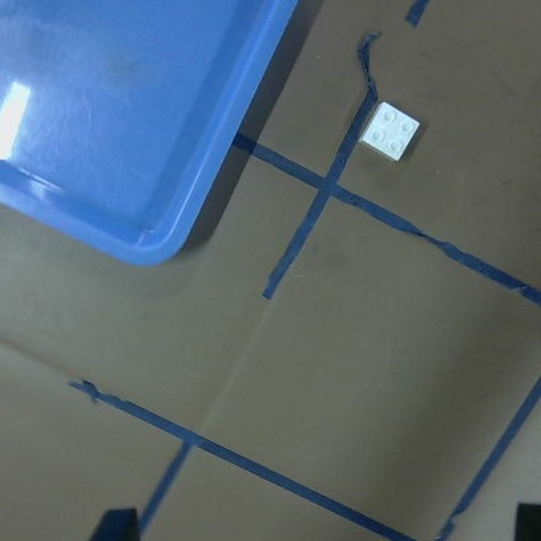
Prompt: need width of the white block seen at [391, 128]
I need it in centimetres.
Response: 3 cm wide.

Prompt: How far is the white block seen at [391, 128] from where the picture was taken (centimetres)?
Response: Its depth is about 46 cm.

